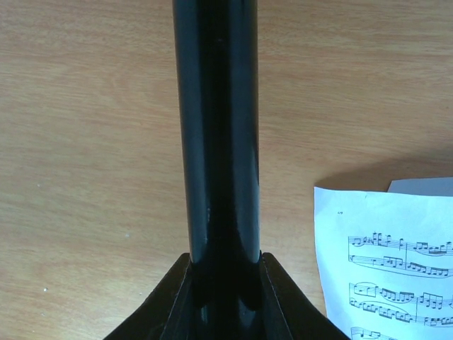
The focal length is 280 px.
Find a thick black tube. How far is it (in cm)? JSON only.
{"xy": [214, 30], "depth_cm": 6.5}
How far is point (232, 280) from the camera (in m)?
0.077
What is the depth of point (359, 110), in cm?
21.9
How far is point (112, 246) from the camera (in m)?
0.268
